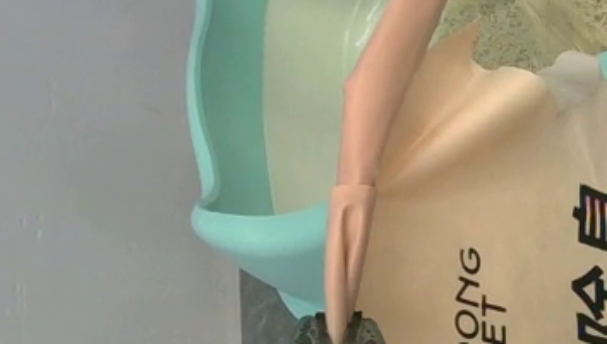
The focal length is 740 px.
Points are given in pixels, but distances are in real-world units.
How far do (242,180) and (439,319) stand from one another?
314mm

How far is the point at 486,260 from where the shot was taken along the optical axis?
0.172 m

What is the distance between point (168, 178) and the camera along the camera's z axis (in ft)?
2.243

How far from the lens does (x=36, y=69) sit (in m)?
0.640

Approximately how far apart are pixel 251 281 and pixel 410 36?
1.655 feet

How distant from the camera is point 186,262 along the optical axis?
25.83 inches

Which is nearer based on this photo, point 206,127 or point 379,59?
point 379,59

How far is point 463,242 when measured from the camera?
0.561 ft

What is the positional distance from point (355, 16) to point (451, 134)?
17.56 inches

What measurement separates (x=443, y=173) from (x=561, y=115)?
4.9 centimetres

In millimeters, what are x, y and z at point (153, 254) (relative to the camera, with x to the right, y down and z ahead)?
(-127, 72, 639)

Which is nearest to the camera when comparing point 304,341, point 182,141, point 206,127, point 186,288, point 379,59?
point 304,341

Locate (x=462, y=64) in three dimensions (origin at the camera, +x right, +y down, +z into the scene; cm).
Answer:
(4.0, -2.6, 18.5)

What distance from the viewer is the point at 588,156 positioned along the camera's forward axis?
200 millimetres

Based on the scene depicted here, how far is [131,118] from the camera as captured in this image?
2.243 feet

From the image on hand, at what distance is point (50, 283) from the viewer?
569mm

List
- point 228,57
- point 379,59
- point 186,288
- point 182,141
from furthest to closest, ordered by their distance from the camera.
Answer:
point 182,141 > point 186,288 > point 228,57 > point 379,59

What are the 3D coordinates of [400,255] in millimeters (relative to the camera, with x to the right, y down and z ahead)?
(22, 19, 162)

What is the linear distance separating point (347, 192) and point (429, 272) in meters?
0.030

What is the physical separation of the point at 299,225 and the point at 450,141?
0.189 metres

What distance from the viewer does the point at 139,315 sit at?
23.84 inches

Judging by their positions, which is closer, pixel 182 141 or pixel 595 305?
pixel 595 305

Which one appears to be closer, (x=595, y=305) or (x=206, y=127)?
(x=595, y=305)
